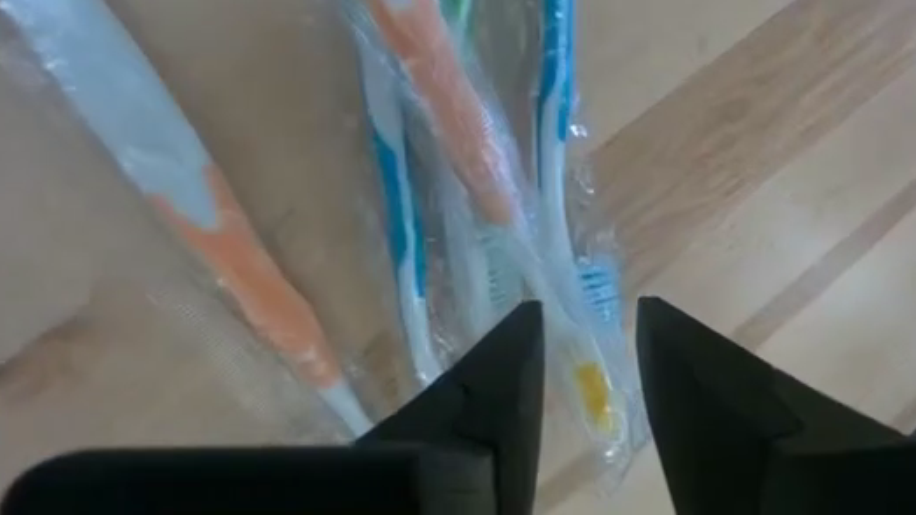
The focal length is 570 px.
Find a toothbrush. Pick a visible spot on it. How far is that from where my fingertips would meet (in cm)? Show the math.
Where the fingertips would meet: pixel (594, 304), depth ≈ 11.0 cm
Toothbrush: pixel (95, 62), depth ≈ 9.9 cm
Ahead = object depth - fingertip depth = 9.9 - 11.0 = -1.1 cm
Right of the fingertips ≈ -8.8 cm
Down from the fingertips ≈ -4.4 cm
Distance = √(ahead² + right² + down²) = √((-1.1)² + (-8.8)² + (-4.4)²) = 9.9 cm
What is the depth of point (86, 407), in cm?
12.4
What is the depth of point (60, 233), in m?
0.110
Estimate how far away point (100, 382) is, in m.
0.123
